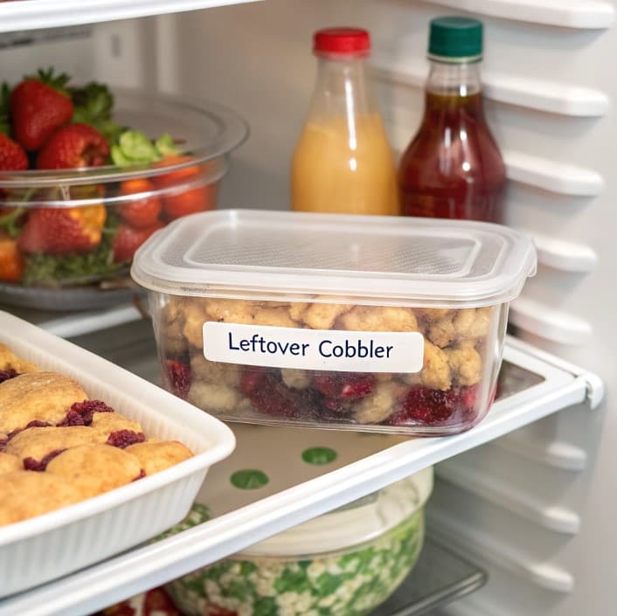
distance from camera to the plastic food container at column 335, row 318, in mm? Maybe 867 mm.
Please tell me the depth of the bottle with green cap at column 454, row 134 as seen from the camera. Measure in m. Estimated at 1.001 m.
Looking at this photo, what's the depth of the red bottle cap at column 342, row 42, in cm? The depth is 100.1 cm.
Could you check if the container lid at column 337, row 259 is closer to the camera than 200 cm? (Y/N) Y
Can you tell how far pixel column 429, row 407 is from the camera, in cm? I'd say 87.9 cm.
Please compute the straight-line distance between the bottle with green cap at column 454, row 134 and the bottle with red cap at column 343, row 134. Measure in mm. approx 74 mm
